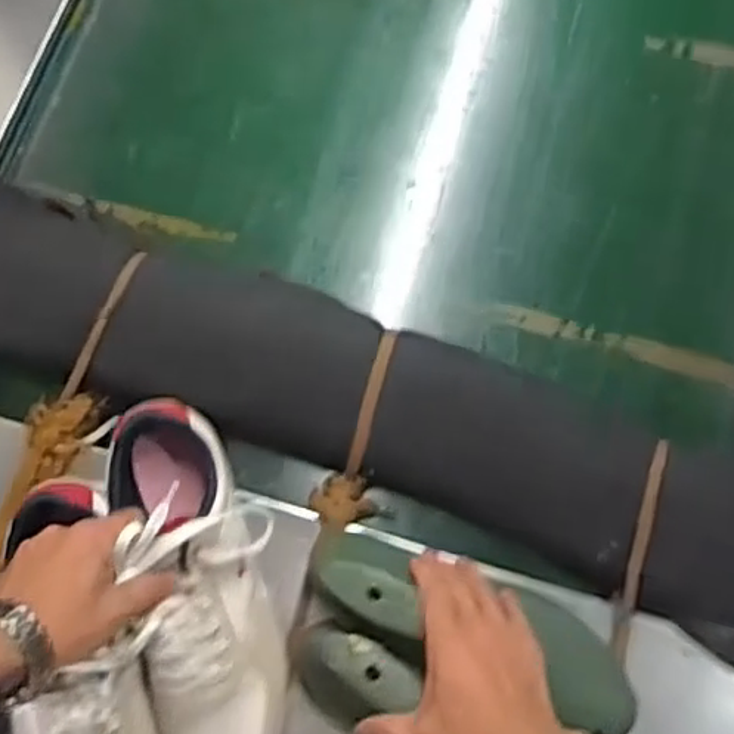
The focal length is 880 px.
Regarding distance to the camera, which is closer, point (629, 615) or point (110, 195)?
point (629, 615)

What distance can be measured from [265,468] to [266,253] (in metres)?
0.21

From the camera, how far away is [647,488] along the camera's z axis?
0.73 meters

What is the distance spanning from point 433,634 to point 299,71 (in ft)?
1.91

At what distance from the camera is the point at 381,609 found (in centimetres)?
65.9

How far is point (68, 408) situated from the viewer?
0.76 metres

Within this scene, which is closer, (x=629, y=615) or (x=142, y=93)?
(x=629, y=615)

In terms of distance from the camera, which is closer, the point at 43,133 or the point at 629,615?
the point at 629,615

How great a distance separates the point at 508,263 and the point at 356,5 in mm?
320

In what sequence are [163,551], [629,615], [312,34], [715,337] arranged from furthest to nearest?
[312,34], [715,337], [629,615], [163,551]

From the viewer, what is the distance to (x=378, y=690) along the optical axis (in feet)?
2.11

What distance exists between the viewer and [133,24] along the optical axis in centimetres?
89.6

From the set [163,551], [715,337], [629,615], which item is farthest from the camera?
[715,337]

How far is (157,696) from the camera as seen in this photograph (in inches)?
26.07

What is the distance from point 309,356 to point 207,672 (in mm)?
320

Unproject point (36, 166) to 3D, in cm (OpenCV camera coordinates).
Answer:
(-32.0, -19.6, 85.4)

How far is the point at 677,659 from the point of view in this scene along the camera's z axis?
74.1cm

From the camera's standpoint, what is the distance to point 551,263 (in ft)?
2.84

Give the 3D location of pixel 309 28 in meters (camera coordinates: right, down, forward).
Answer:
(-0.061, -0.358, 0.910)

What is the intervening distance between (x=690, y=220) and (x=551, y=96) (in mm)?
192

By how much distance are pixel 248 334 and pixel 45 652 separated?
0.36m

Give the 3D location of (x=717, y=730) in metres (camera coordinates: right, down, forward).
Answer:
(0.282, 0.290, 0.730)

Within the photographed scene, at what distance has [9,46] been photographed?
1134mm
